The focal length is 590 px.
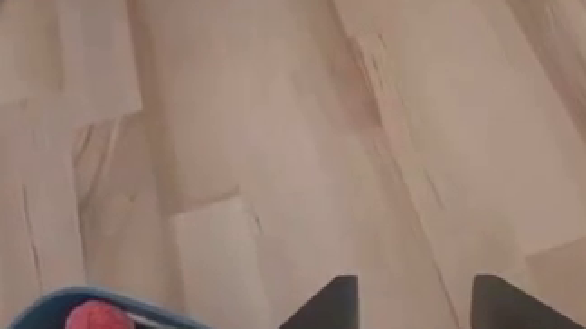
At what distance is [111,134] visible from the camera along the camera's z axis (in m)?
0.383

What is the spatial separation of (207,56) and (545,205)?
23.6cm

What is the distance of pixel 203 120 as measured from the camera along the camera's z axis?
1.244ft

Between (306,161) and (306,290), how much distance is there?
0.079 metres

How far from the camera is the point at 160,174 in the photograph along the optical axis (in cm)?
36.4

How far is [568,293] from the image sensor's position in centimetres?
29.3

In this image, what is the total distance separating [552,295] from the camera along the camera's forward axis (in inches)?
11.56

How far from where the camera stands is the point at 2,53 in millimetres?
428

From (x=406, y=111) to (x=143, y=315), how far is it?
193mm

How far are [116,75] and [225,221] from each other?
0.135 meters

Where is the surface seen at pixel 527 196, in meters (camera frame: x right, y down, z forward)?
(0.135, 0.018, 0.323)

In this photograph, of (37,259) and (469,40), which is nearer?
(37,259)

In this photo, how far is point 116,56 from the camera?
0.414m

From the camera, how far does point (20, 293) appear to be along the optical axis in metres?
0.339

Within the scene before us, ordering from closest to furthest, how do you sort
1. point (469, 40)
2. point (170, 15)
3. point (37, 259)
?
point (37, 259)
point (469, 40)
point (170, 15)

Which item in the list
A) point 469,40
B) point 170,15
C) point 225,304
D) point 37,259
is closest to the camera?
point 225,304

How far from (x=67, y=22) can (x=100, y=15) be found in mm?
23

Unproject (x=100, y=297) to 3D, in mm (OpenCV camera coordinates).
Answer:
(-84, 59, 269)

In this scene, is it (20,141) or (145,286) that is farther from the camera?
(20,141)

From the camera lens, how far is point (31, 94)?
407 mm

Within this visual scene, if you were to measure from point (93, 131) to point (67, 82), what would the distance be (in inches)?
1.79

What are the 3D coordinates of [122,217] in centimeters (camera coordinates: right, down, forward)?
(-9.7, 3.1, 35.3)

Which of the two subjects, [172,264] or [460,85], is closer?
[172,264]
